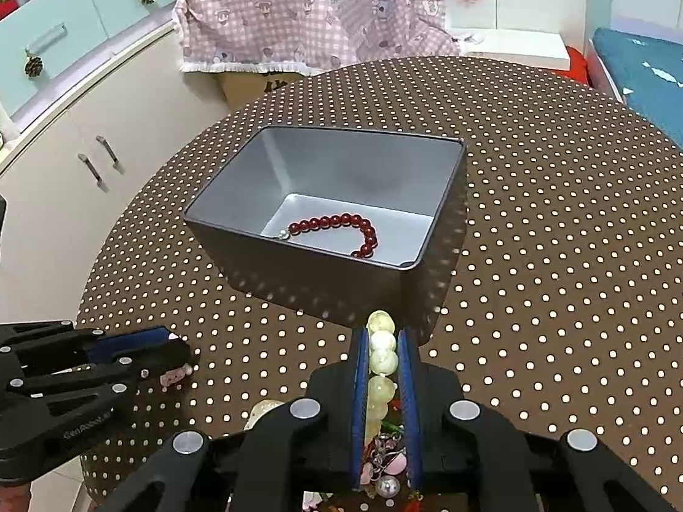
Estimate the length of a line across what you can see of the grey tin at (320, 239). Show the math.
Physical size ≈ 11.4 cm
Opposite edges: (303, 313), (346, 128)
Size in pixels = √((346 - 303)² + (313 - 128)²) = 190 px
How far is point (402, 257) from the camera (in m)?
0.237
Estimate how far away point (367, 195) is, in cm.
26.3
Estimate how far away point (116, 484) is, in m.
0.154
